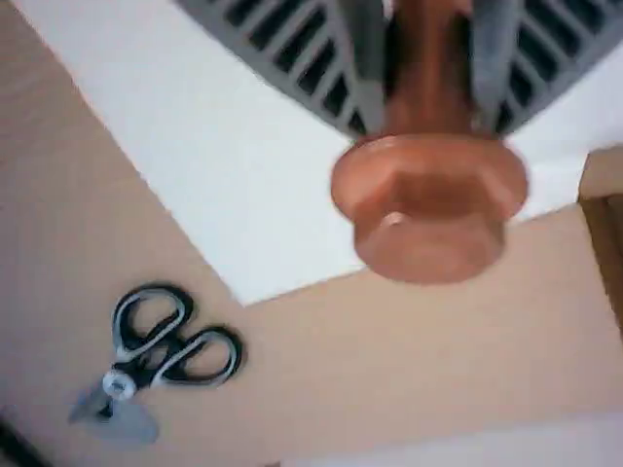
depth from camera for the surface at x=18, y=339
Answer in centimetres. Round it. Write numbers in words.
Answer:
Thirty-four centimetres.
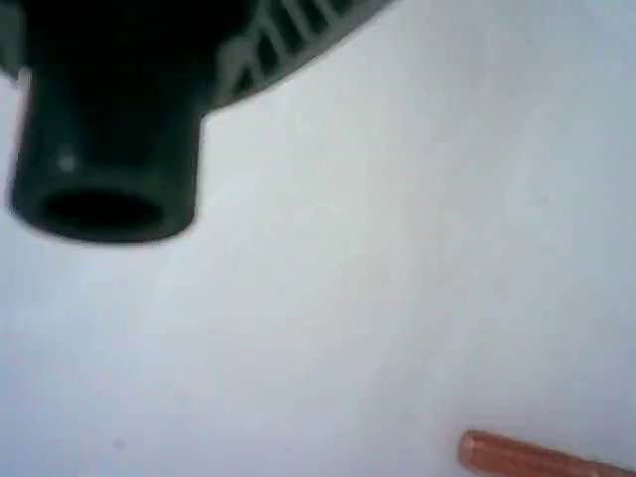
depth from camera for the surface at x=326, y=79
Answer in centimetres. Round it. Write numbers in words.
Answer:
Twenty-three centimetres.
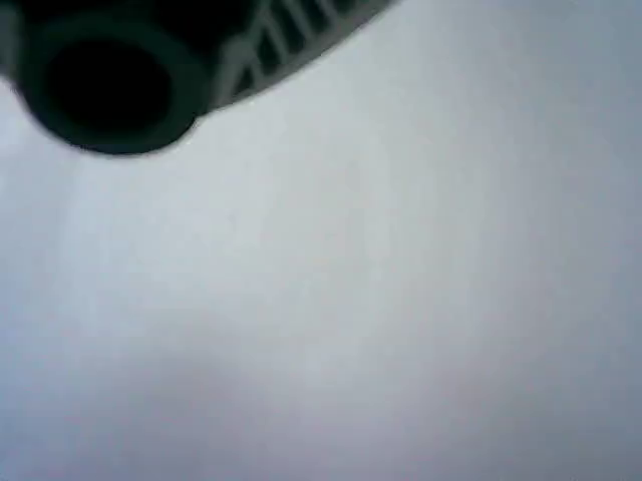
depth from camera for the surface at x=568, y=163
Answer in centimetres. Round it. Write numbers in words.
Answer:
Eighteen centimetres.
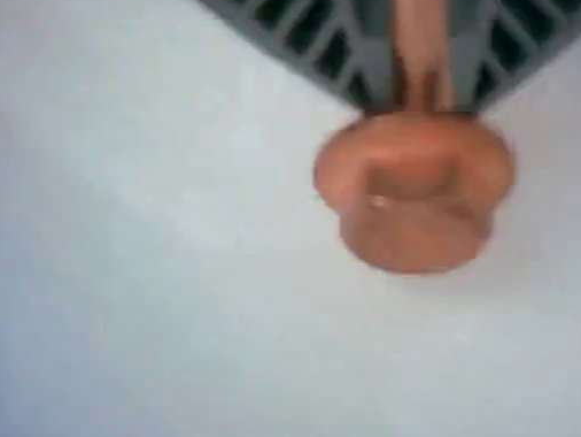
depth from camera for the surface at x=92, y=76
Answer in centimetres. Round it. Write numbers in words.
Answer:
Thirteen centimetres.
